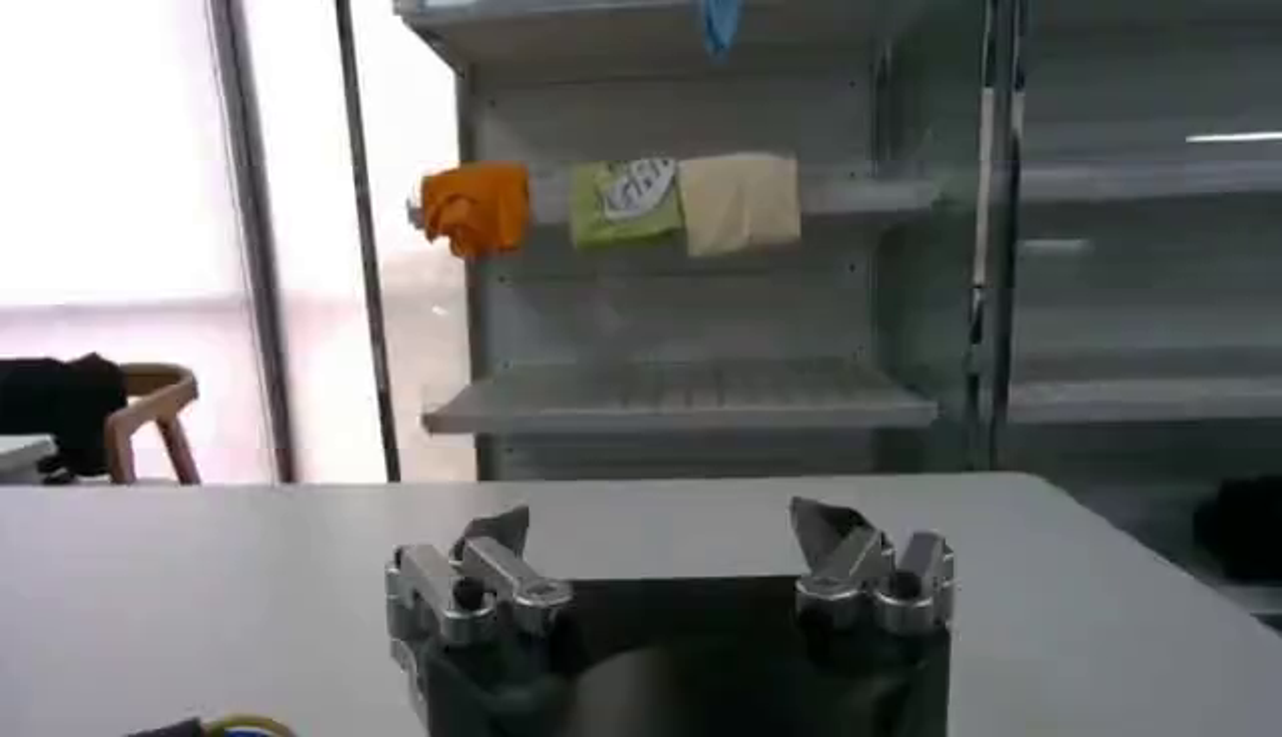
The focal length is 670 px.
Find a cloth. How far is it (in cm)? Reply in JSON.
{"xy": [742, 209], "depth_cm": 107.9}
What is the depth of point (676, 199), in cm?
108.1
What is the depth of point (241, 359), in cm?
187.8
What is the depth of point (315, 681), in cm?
34.2
